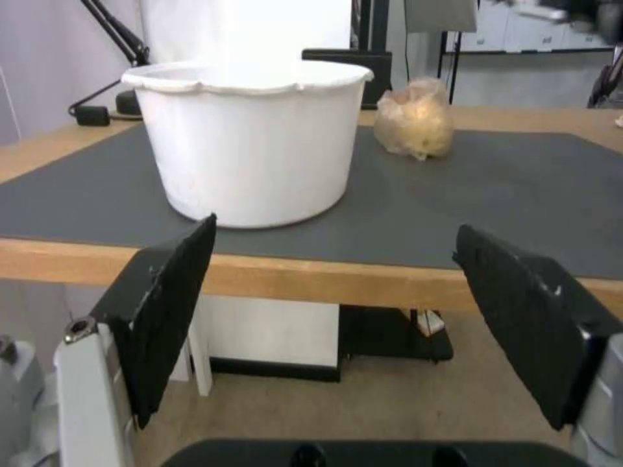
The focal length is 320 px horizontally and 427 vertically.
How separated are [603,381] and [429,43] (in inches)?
123.56

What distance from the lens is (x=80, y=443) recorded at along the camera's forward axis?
56 millimetres

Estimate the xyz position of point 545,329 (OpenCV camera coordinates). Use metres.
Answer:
(0.064, 0.020, 0.085)

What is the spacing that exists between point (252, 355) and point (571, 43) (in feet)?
10.436

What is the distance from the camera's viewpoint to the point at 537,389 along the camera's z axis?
8.8cm

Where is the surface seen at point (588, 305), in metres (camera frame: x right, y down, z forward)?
(0.071, 0.014, 0.080)

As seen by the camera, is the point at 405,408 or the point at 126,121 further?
the point at 405,408

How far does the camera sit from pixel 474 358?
1302mm

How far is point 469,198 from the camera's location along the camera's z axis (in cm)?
34.9

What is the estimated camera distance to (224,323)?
3.884ft

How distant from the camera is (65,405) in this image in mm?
61

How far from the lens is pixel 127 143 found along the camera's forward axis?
49.1 centimetres

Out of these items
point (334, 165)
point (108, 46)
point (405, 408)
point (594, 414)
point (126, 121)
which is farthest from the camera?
point (405, 408)

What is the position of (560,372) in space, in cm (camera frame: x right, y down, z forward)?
(6.4, 2.7, 8.0)

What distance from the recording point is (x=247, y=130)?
24.2 cm

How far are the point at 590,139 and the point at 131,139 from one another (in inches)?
30.90

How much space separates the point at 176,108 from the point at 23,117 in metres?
0.974

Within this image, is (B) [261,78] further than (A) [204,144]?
Yes

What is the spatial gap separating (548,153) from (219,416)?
1.105 metres

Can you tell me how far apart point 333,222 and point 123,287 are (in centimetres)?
23.2

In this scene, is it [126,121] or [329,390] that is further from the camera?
[329,390]

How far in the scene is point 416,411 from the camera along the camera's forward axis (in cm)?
112.8

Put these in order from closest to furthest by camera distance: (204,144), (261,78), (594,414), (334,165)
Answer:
1. (594,414)
2. (204,144)
3. (334,165)
4. (261,78)
